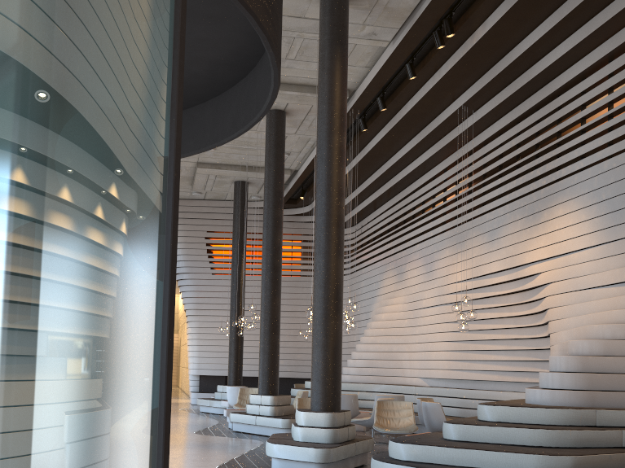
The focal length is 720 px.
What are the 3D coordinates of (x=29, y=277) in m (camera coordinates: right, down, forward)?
(-0.67, 0.10, 1.67)

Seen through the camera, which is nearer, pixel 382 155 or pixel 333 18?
pixel 333 18

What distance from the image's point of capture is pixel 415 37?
34.8 feet

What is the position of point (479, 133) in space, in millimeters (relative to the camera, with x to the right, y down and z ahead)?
(2914, -1745, 12985)

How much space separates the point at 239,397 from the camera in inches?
584

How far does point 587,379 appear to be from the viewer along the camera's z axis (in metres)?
7.36

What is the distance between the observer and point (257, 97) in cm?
358

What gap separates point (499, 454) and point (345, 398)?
6.96m

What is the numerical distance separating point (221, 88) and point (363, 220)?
1658 cm

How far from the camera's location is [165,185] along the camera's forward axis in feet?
6.60

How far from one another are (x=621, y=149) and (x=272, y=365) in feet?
22.1

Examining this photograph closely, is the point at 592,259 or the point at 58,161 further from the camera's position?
the point at 592,259

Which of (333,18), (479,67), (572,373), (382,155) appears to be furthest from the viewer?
(382,155)

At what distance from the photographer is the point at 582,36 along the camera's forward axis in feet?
30.9

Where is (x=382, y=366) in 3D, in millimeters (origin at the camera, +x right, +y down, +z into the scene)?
(1555, 2945, 15809)

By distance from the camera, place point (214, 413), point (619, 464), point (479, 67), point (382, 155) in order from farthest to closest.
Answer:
point (214, 413) > point (382, 155) > point (479, 67) > point (619, 464)

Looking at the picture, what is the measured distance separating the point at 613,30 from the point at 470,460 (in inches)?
226

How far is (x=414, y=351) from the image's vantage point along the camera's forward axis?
600 inches

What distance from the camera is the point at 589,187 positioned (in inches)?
378

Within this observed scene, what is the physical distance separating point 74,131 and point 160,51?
39cm

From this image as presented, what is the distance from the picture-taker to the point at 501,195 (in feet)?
39.9

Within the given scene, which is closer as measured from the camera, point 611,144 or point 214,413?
point 611,144

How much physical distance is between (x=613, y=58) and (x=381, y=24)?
9.95ft
